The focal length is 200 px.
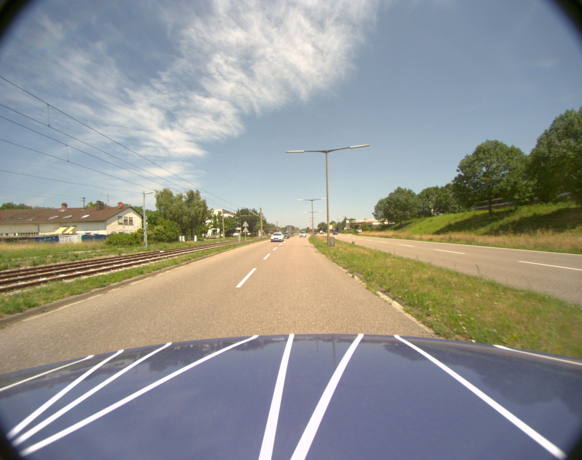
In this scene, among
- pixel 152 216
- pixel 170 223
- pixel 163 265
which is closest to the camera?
pixel 163 265

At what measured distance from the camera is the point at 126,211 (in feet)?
122

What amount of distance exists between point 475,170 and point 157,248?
38833mm

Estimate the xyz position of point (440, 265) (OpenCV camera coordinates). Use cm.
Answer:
(665, 149, 917)

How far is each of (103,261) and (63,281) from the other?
815 centimetres

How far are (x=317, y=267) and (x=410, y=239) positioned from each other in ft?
71.6

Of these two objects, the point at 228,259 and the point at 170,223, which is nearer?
the point at 228,259

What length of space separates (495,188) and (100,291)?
119 ft

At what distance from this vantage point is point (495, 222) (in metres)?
25.3

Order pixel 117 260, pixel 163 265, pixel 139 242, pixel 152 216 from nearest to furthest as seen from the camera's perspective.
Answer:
pixel 163 265, pixel 117 260, pixel 139 242, pixel 152 216

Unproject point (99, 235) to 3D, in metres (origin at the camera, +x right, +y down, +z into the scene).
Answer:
(-28.50, 0.40, 30.28)

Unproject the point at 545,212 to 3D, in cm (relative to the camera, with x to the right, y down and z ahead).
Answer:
(2729, -211, 2203)

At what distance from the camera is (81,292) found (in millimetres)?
5576

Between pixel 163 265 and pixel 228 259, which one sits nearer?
pixel 163 265

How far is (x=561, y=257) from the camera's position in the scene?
965 centimetres

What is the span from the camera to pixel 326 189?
18.1 m

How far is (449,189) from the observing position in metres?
49.1

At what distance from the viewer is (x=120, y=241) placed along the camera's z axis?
25.6 m

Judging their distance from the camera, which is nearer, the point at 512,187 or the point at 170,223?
the point at 512,187

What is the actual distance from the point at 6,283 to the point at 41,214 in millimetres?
42904

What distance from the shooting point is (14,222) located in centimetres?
3259

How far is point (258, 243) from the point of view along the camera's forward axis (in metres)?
28.8

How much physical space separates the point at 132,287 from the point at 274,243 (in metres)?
21.3
